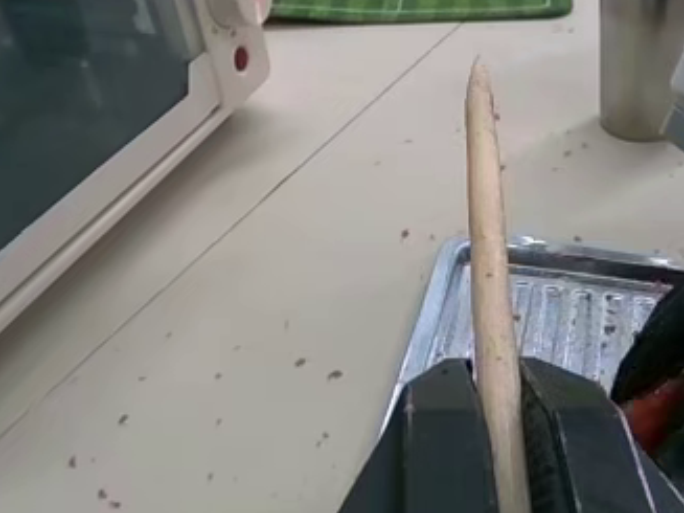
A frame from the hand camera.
distance from camera to the surface at [203, 302] in cm?
Roughly 37.3 centimetres.
Can you tell if the thin pale tan wooden skewer at [496, 354] is more than 4.6 centimetres away from the camera?
Yep
Between the surface at [561, 457] and the surface at [321, 114], what's closest to the camera?
The closer one is the surface at [561, 457].
nearer the camera? the surface at [515, 484] or the surface at [203, 170]
I'd say the surface at [515, 484].
